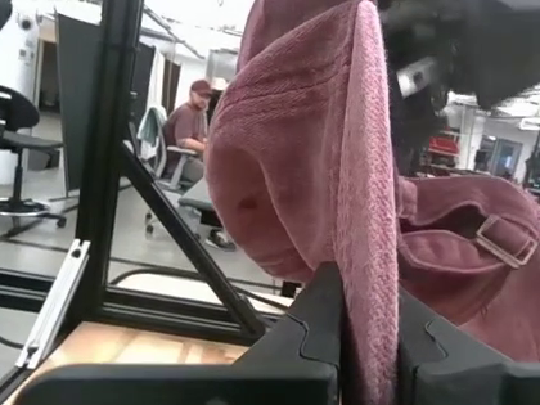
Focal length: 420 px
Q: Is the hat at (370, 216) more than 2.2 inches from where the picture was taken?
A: yes
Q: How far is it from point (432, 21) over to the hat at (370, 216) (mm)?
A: 141 millimetres
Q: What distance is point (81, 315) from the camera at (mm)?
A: 545 millimetres
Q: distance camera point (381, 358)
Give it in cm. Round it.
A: 7 centimetres
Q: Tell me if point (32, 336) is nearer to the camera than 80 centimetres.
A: yes
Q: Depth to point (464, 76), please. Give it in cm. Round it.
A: 19 centimetres
